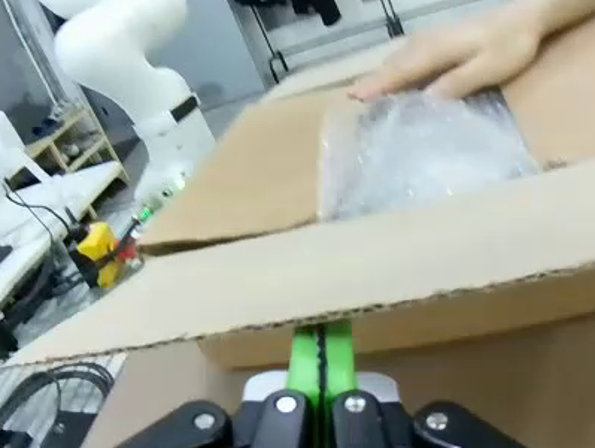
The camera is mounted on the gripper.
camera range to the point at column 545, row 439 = 0.230 meters
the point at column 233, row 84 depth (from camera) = 4.102 meters
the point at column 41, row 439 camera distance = 0.587 meters
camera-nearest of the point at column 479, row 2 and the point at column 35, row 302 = the point at column 35, row 302
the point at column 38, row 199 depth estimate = 1.177 meters
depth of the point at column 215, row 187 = 0.364 meters
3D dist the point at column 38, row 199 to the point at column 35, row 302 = 0.442 meters
